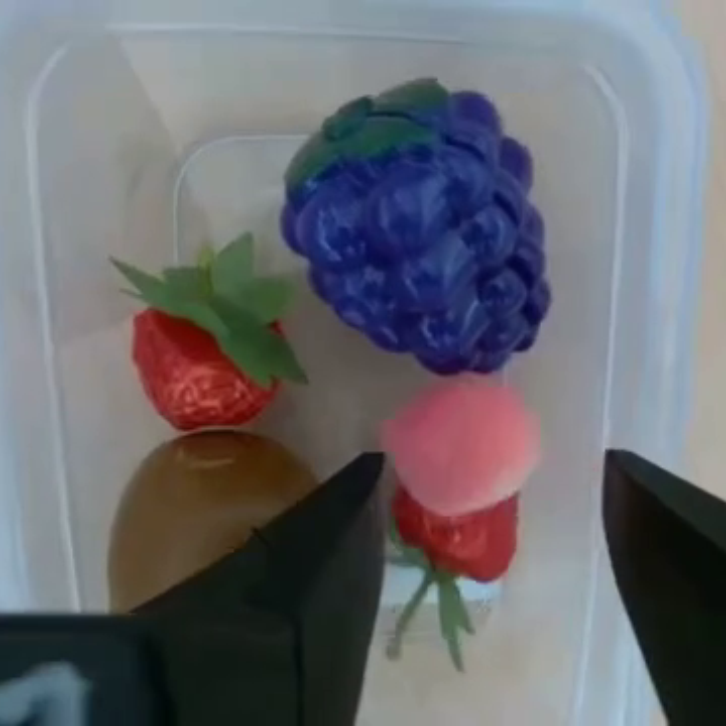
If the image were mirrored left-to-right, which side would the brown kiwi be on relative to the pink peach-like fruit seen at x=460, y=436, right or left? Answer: right
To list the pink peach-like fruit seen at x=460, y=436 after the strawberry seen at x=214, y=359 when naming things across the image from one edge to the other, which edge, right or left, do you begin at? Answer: left
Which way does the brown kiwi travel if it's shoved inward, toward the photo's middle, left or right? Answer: right
